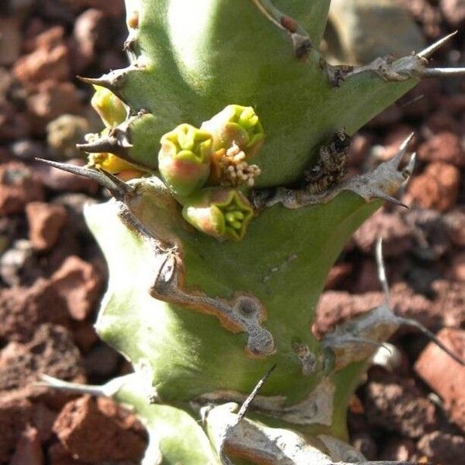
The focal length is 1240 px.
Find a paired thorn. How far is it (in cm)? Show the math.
Location: (404, 319)
Opposite edges: (377, 242), (460, 364)
Apparent size = √((460 - 377)² + (364 - 242)²) = 148 px
Actual size ≈ 2.3 cm
Depth = focal length × actual size / apparent size = 1240 × 2.3 / 148 = 19.3 cm
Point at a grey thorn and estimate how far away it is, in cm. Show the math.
Location: (94, 177)
Opposite edges: (36, 158), (131, 191)
Apparent size = √((131 - 36)² + (191 - 158)²) = 101 px
Actual size ≈ 1.3 cm
Depth = focal length × actual size / apparent size = 1240 × 1.3 / 101 = 16.0 cm
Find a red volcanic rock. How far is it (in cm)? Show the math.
Location: (435, 187)
Opposite edges: (412, 201), (459, 172)
Apparent size = √((459 - 412)² + (201 - 172)²) = 55 px
Actual size ≈ 1.2 cm
Depth = focal length × actual size / apparent size = 1240 × 1.2 / 55 = 27.1 cm
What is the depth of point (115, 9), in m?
0.287
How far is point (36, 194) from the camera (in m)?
0.250
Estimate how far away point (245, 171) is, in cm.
15.3
